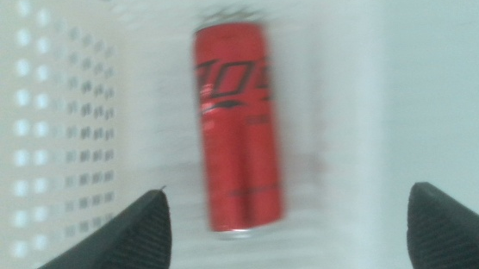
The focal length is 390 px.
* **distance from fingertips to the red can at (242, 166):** 12.4 centimetres.
